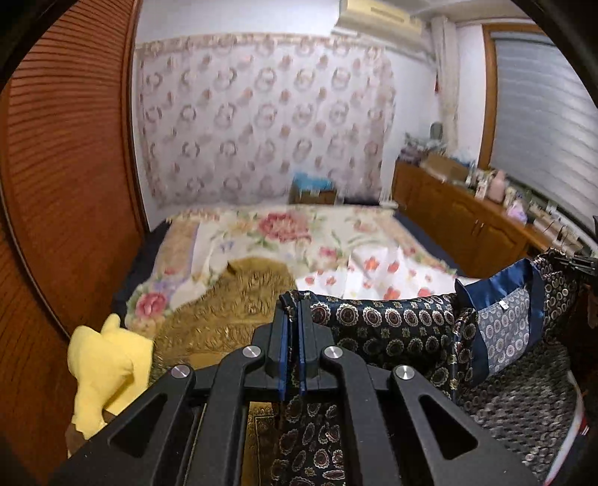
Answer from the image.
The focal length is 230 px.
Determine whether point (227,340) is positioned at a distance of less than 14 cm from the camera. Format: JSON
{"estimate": false}
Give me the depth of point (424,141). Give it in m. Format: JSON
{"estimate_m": 1.569}
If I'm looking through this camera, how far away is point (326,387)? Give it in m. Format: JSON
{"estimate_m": 0.063}
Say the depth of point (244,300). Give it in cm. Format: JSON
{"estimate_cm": 24.8}
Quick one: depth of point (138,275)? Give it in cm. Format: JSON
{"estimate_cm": 65.2}
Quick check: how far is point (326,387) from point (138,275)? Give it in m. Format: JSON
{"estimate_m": 0.797}
